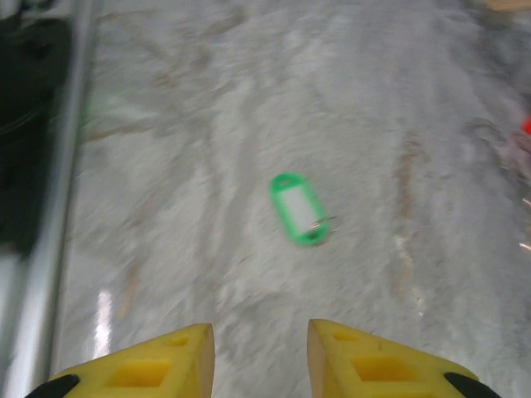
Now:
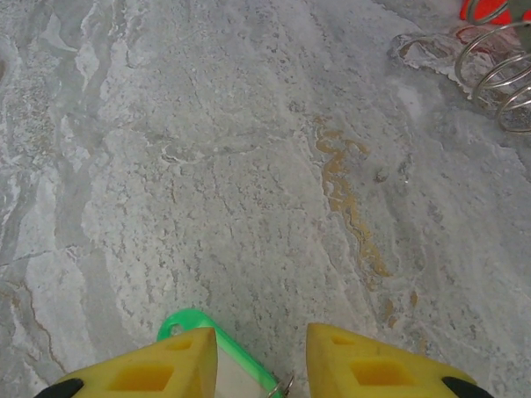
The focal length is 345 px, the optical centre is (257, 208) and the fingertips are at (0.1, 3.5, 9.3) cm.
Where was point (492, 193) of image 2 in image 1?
[488, 215]
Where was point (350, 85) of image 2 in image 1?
[437, 126]
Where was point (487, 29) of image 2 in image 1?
out of view
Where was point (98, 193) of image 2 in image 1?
[271, 102]
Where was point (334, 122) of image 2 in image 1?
[419, 139]
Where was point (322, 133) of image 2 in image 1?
[408, 140]
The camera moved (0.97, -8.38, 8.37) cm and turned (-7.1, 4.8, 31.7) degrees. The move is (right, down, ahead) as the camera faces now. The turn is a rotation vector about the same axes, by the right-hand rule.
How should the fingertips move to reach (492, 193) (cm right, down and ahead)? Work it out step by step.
Match in image 1: (488, 215)
Lens distortion: small
With the camera's turn undone = (488, 215) rotated by (7.1, -4.8, -31.7) degrees = (414, 62)
Disparity in y = 62 − 193 = -131 px
Pixels from centre = 62 − 208 = -146 px
Depth = (focal length × move down − pixels from centre × move ahead) ÷ disparity = (345 × (-8.38) − (-146) × 8.37) ÷ (-131) = (-2891.1 − (-1222.02)) ÷ (-131) = -1669.08 ÷ (-131) = 12.7 cm
Right of the camera ≈ 8.8 cm
Down from the camera ≈ -0.6 cm
From the fingertips = (right, down, depth) − fingertips = (8.8, -0.6, 12.7) − (0.1, 3.5, 9.3) = (8.7, -4.1, 3.4) cm
Is that point where the fingertips would close? no
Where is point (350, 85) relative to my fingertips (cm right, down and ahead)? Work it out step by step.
Match in image 1: (437, 126)
Lens distortion: small
With the camera's turn undone = (437, 126) rotated by (7.1, -4.8, -31.7) degrees = (330, 7)
Disparity in y = 7 − 85 = -78 px
Pixels from centre = 7 − 208 = -201 px
Depth = (focal length × move down − pixels from centre × move ahead) ÷ disparity = (345 × (-8.38) − (-201) × 8.37) ÷ (-78) = (-2891.1 − (-1682.37)) ÷ (-78) = -1208.73 ÷ (-78) = 15.5 cm
Right of the camera = (x − centre x) × depth ÷ focal length = (350 − 257) × 15.5 ÷ 345 = 4.2 cm
Down from the camera = (y − centre y) × depth ÷ focal length = (85 − 208) × 15.5 ÷ 345 = -5.5 cm
From the fingertips = (right, down, depth) − fingertips = (4.2, -5.5, 15.5) − (0.1, 3.5, 9.3) = (4.1, -9.0, 6.2) cm
Is that point where the fingertips would close? no
